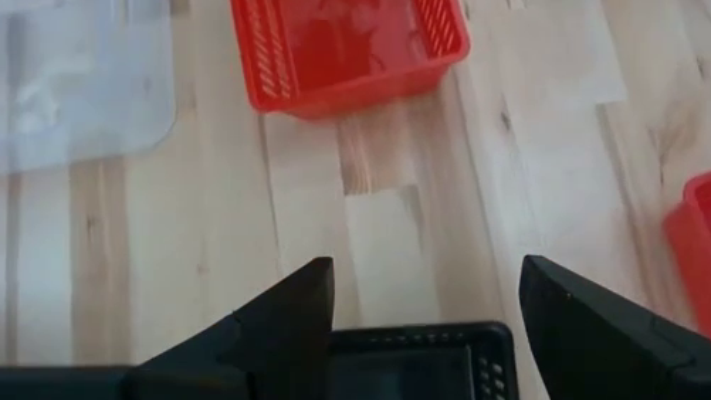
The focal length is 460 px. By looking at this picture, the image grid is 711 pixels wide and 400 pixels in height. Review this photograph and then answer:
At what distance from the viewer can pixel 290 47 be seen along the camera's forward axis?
0.30m

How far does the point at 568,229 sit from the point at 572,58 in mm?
105

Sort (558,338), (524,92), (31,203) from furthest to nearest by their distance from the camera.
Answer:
(31,203) → (524,92) → (558,338)

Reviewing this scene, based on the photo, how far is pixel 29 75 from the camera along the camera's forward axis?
1.090 ft

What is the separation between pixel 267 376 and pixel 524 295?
6.1 cm

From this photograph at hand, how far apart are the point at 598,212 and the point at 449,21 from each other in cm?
13.4

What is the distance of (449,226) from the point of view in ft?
0.87

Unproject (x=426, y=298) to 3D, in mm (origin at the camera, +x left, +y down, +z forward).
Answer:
(-40, 56, 259)

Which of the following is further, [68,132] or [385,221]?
[68,132]

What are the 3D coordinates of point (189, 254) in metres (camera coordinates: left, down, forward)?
(0.100, 0.033, 0.288)

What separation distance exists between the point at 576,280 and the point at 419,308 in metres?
0.18

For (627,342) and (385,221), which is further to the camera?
(385,221)

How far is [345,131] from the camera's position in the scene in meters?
0.29

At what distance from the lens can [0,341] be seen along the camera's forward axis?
0.30m

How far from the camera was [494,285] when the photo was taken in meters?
0.25

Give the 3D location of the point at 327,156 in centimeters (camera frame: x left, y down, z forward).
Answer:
(1.7, -2.6, 28.4)

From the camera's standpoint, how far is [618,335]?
0.07 m

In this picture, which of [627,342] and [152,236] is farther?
[152,236]

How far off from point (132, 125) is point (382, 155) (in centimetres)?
16.7

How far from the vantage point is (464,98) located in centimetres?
27.7

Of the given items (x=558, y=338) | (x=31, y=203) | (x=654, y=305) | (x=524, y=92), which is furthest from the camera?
(x=31, y=203)

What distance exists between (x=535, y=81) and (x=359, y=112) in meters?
0.11

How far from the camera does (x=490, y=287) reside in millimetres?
254
